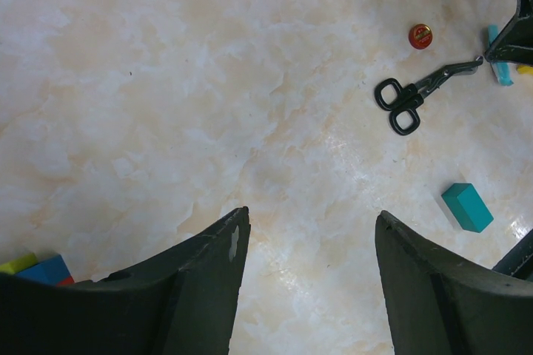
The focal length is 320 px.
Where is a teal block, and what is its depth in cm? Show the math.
Location: (462, 199)
Edge pixels: (453, 185), (483, 230)
Size in pixels = sqrt((483 - 453)**2 + (230 - 185)**2) = 54 px
True size ~ 5.7 cm
Distance = focal length * true size / size in pixels = 320 * 5.7 / 54 = 33.8 cm
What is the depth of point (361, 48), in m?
0.333
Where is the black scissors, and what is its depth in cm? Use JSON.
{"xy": [411, 94], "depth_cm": 34.3}
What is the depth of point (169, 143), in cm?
28.1
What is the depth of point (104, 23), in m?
0.268
